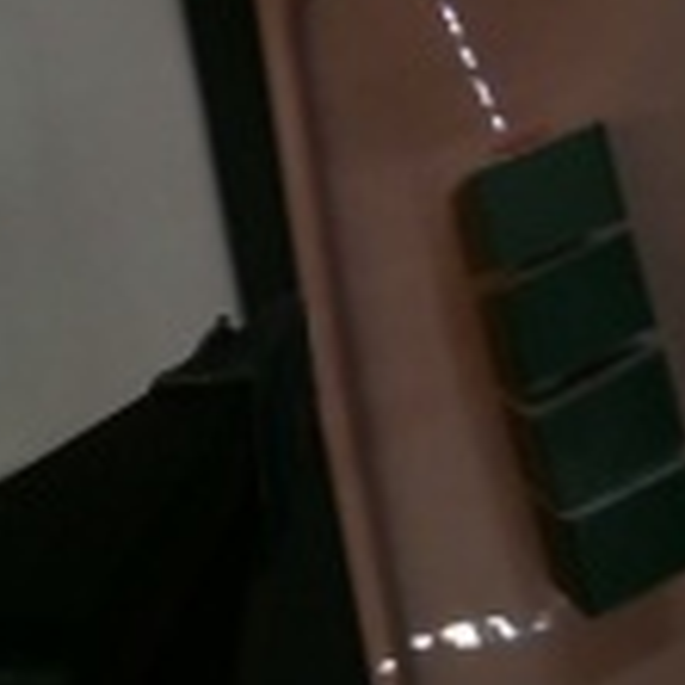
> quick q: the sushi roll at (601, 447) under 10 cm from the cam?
No.
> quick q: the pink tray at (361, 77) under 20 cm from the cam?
No.
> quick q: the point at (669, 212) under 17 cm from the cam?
No.
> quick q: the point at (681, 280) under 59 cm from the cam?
Yes.
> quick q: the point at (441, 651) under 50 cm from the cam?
Yes.
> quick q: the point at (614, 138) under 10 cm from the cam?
No.
